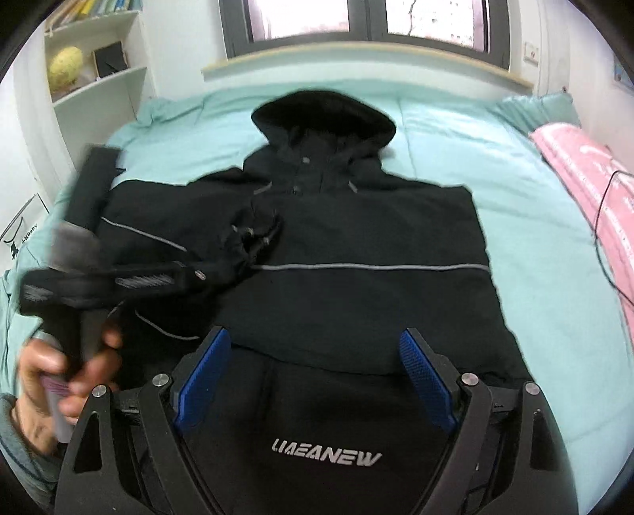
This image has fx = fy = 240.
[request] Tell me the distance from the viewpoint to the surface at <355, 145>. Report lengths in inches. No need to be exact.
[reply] about 15 inches
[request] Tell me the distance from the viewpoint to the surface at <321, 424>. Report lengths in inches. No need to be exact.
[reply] about 5 inches
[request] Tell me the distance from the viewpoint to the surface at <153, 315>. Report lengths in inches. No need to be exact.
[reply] about 8 inches
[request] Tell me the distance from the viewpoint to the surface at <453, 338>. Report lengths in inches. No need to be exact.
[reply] about 7 inches
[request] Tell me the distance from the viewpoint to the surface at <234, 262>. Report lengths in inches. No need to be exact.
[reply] about 9 inches
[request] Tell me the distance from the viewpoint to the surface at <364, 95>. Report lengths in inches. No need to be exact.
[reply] about 26 inches
